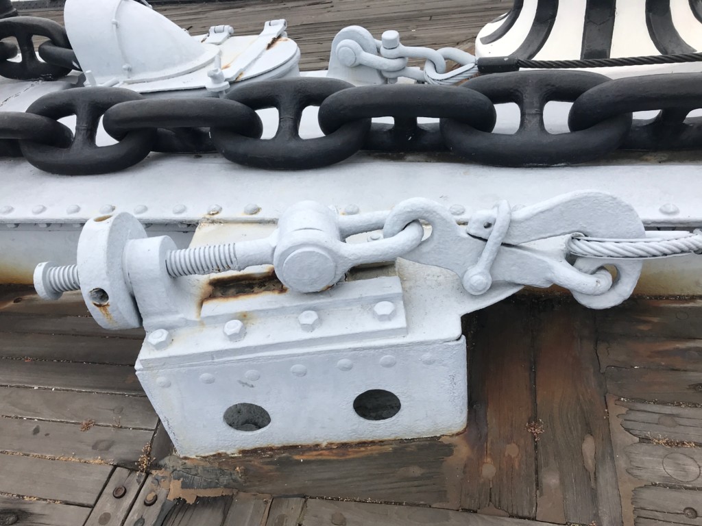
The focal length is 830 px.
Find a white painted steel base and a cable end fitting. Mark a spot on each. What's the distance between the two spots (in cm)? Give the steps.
White painted steel base: at (308, 394), depth ≈ 113.1 cm
Cable end fitting: at (498, 64), depth ≈ 159.9 cm
Offset in the image plane ≈ 65.4 cm
Depth offset = 159.9 - 113.1 = 46.8 cm
Straight-line distance = √(offset in the image plane² + depth offset²) = √(65.4² + 46.8²) = 80.4 cm
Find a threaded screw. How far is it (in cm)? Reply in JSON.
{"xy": [175, 268], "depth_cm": 109.5}
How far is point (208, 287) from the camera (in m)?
1.167
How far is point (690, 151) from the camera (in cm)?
131.4
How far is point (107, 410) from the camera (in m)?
1.317
